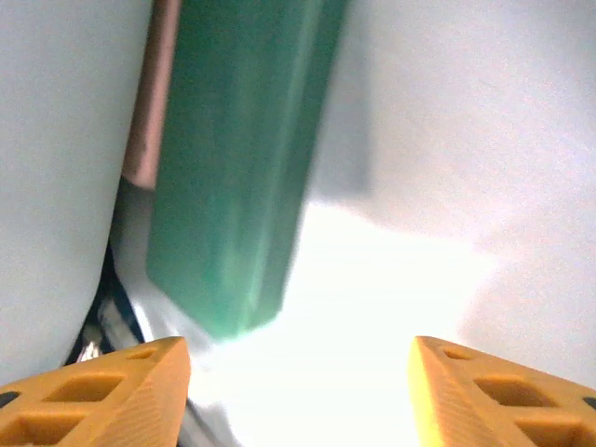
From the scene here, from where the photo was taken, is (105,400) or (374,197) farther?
(374,197)

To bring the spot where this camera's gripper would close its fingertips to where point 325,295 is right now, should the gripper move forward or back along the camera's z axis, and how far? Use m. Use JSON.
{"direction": "forward", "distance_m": 0.050}

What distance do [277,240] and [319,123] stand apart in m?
0.045

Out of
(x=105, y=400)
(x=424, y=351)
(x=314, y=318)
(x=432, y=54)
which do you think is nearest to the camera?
(x=105, y=400)

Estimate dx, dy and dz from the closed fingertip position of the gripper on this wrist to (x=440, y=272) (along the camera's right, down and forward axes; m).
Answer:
(0.045, -0.018, 0.021)

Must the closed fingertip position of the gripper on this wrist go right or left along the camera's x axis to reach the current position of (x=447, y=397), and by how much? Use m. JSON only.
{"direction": "right", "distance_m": 0.029}

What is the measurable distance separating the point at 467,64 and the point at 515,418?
8.7 centimetres

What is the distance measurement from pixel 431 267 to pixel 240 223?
0.066 m

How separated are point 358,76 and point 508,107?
0.154ft

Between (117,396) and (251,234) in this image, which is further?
(251,234)

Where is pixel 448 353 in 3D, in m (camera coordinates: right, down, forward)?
(0.034, 0.029, 0.081)

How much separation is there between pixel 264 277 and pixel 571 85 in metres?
0.107

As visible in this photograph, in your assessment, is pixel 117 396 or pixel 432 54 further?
pixel 432 54

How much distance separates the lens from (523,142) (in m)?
0.096

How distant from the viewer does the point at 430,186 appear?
112mm

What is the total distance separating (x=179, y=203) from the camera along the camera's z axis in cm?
15.3

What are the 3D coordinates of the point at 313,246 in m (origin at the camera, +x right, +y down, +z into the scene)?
(0.007, 0.010, 0.143)

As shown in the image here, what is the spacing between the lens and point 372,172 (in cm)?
12.4

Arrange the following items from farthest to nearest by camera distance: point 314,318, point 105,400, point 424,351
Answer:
point 314,318
point 424,351
point 105,400

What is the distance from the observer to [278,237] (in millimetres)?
135

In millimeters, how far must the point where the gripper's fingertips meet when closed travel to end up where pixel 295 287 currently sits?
58

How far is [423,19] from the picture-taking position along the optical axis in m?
0.107

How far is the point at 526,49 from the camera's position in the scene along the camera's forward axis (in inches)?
3.63

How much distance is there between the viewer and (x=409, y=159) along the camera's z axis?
0.115 m

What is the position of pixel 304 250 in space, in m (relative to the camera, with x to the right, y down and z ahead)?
(0.004, 0.012, 0.146)

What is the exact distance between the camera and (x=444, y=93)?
10.6cm

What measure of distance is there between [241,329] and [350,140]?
8.1 cm
